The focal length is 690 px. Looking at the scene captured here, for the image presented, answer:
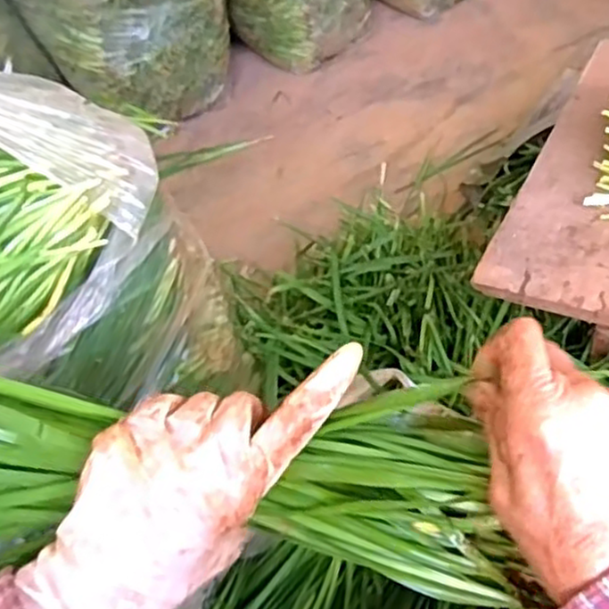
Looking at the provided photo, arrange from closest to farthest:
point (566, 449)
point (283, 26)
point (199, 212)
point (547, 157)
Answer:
point (566, 449) → point (547, 157) → point (199, 212) → point (283, 26)

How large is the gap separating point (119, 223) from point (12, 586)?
0.29 m

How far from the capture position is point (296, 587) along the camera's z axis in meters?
0.76

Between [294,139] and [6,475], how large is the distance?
108.7 centimetres

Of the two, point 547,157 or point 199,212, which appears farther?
point 199,212

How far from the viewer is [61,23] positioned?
131.9cm

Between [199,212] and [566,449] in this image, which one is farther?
[199,212]

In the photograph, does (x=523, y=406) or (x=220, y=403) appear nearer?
(x=523, y=406)

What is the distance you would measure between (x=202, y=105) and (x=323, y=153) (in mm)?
298

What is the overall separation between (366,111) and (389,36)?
10.80 inches

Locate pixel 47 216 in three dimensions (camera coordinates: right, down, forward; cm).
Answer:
(-17.9, -6.6, 55.2)

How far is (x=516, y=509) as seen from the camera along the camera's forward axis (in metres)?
0.28

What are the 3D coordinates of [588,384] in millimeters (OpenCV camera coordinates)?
(120, 34, 276)

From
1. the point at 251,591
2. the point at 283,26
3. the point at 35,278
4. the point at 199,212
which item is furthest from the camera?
the point at 283,26

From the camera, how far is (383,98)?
137.6 cm

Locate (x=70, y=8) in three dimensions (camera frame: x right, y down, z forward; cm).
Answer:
(-39.1, -52.0, 129.8)

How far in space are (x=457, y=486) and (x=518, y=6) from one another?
1.46 m

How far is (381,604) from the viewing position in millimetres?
732

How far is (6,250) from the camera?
0.55 metres

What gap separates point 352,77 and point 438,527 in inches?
49.51

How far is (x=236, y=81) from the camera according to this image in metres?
1.52

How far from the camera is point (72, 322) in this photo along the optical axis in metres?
0.57

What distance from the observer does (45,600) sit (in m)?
0.33
